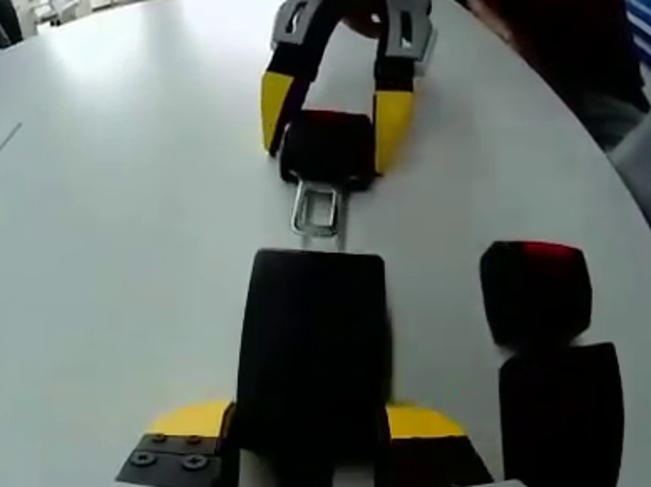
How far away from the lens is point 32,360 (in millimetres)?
121

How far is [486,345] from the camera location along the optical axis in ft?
0.460

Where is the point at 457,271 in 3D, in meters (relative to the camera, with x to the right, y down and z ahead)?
(0.064, 0.014, 0.163)

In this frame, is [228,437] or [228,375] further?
[228,375]

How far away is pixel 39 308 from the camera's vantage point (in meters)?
0.137

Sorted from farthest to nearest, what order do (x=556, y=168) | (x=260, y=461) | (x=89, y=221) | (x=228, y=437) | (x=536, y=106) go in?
(x=536, y=106) → (x=556, y=168) → (x=89, y=221) → (x=260, y=461) → (x=228, y=437)

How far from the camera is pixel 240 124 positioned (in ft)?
0.745

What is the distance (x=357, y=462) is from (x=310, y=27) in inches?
8.96

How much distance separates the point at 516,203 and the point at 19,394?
11.42 inches

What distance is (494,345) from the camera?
0.460 ft

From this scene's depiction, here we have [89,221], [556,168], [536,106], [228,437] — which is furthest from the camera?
[536,106]

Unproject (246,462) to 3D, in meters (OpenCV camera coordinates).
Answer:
(-0.027, 0.080, 0.109)

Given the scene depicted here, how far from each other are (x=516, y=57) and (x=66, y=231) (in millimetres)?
490

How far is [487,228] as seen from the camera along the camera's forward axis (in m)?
0.181

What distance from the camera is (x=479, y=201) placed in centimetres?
19.2

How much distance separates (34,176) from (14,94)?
10.00 inches

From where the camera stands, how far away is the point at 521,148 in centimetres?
22.9

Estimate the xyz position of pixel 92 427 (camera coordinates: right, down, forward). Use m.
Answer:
(-0.094, 0.077, 0.109)

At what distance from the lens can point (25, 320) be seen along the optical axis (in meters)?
0.132

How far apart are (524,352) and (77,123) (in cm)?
35.0

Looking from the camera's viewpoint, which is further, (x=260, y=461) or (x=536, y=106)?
(x=536, y=106)

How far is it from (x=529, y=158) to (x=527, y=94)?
11.9 centimetres

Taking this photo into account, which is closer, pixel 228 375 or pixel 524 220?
pixel 228 375
